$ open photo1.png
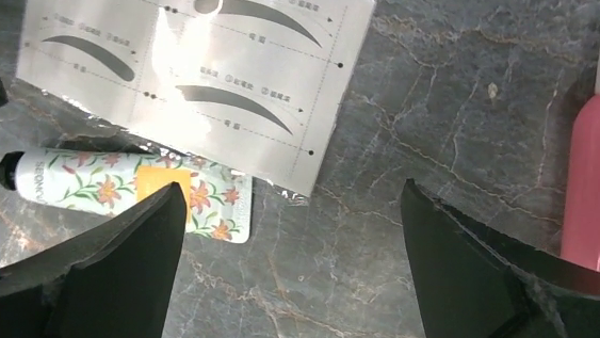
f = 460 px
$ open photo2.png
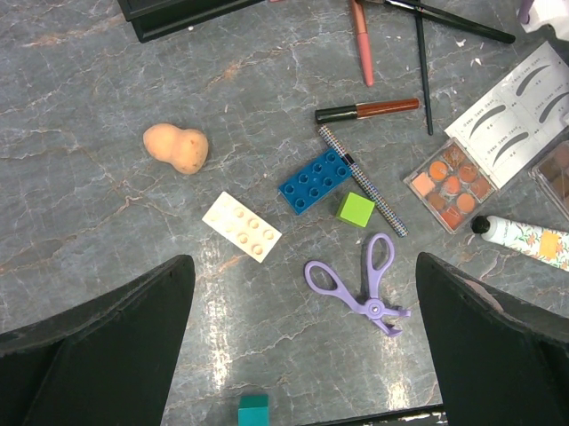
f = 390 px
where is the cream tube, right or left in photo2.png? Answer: right
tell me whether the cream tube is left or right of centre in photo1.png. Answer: left
